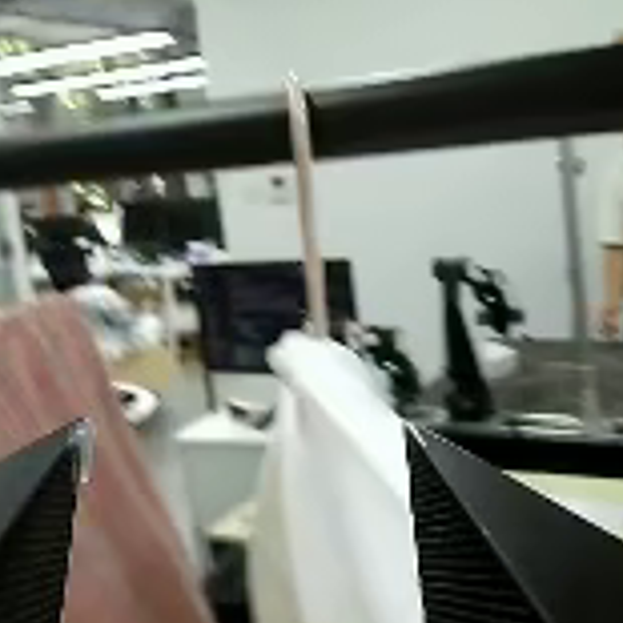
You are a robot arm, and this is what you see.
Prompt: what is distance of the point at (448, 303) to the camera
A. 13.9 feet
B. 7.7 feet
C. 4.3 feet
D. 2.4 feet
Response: B

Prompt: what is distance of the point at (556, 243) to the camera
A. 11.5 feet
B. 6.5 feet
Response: A

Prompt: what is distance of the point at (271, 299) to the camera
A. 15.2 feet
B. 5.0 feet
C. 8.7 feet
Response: C

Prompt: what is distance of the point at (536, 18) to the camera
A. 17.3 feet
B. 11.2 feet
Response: B

